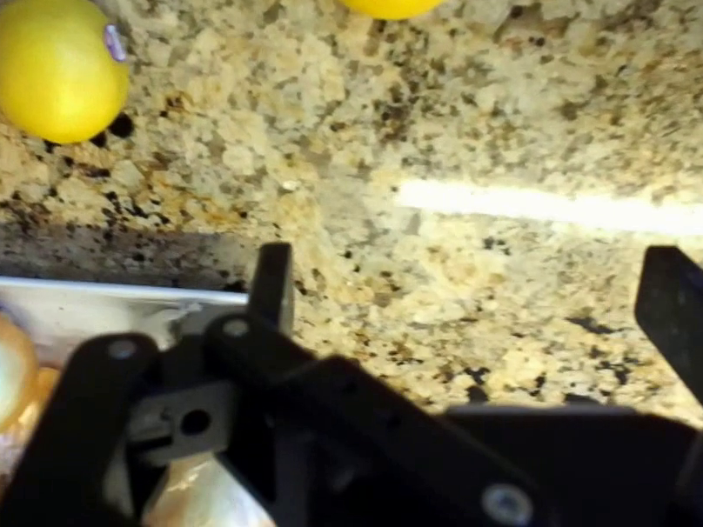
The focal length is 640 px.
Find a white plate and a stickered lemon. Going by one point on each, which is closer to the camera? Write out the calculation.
White plate: pixel (76, 296), depth ≈ 37.4 cm
Stickered lemon: pixel (56, 66), depth ≈ 25.8 cm
Compare the depths: 25.8 < 37.4
Closer to the camera: stickered lemon
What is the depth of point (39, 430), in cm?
8.9
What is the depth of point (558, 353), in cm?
36.6
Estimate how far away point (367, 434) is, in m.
0.082
